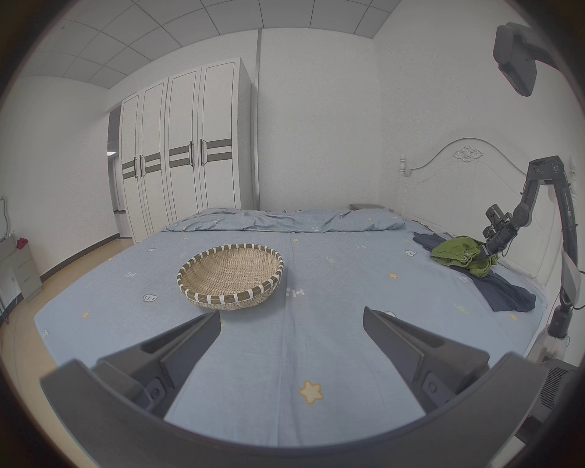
Q1. closer one? the spot at (x=295, y=306) / the spot at (x=374, y=115)
Reply in plain English.
A1. Of the spot at (x=295, y=306) and the spot at (x=374, y=115), the shallower in depth is the spot at (x=295, y=306).

Q2. How far apart, point to point, are the spot at (x=243, y=232) and the spot at (x=216, y=261) in centimeters? Reply in plain English.
A2. Measured point to point, the spot at (x=243, y=232) and the spot at (x=216, y=261) are 39.9 cm apart.

Q3. Please tell me the depth of the spot at (x=243, y=232) as seen from the camera. I need it in centimeters. Reply in plain English.
A3. The distance between the lens and the spot at (x=243, y=232) is 87.0 cm.

Q4. What's the range from the camera to the spot at (x=258, y=187) in centimeters? Reply in plain English.
A4. From the viewpoint of this photo, the spot at (x=258, y=187) is 182.9 cm away.

Q5. Depth of the spot at (x=362, y=253) from the viewer in centimeters? Reply in plain English.
A5. Along the camera's viewing axis, the spot at (x=362, y=253) is 62.5 cm out.

